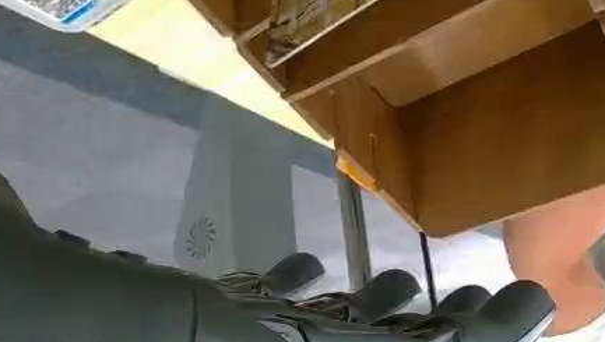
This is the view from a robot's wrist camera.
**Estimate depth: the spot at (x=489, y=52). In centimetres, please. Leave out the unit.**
22.3

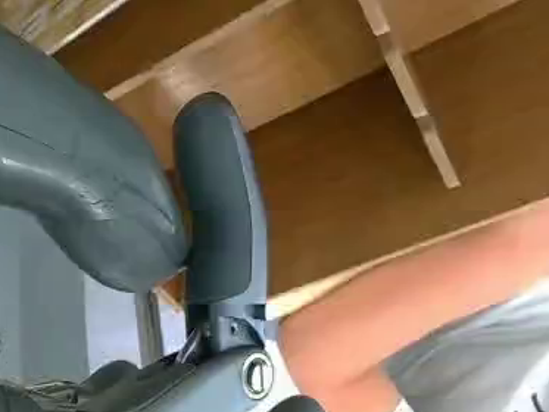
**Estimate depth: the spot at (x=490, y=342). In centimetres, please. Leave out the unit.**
79.3

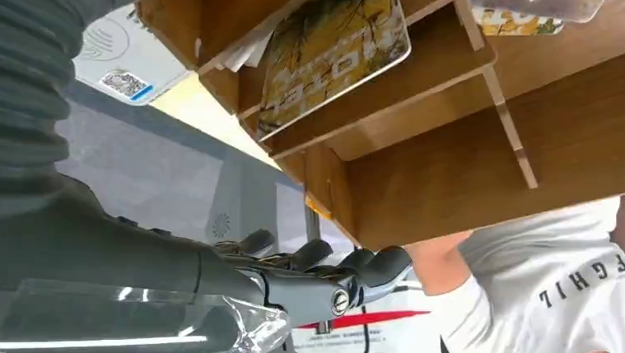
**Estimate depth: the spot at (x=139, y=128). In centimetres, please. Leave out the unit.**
159.8

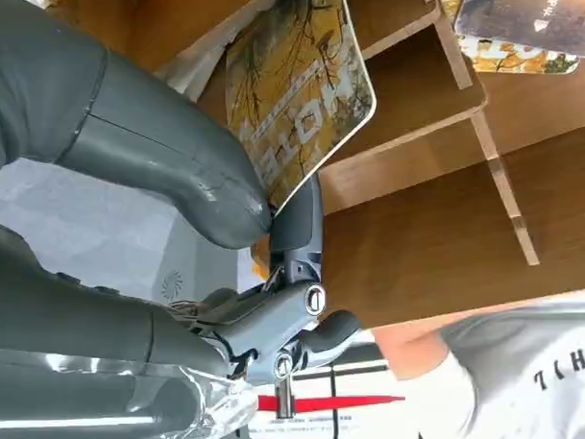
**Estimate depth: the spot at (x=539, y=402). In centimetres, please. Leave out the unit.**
64.7

